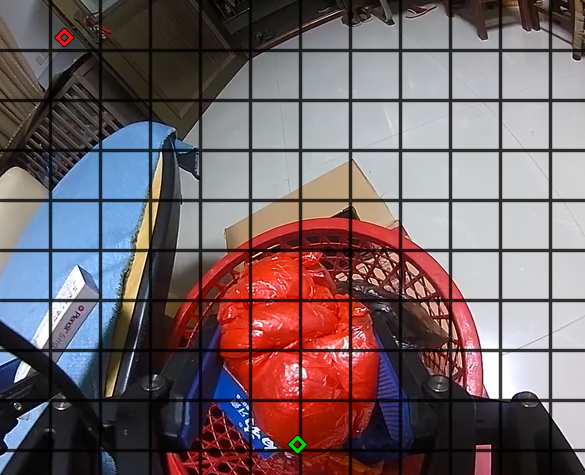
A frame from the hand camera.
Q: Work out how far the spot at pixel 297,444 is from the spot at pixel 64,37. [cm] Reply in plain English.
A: Going straight from the spot at pixel 297,444 to the spot at pixel 64,37 covers 306 centimeters.
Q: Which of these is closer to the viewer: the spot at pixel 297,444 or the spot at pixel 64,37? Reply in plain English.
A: Looking at the spot at pixel 297,444 and the spot at pixel 64,37, the camera sits closer to the spot at pixel 297,444.
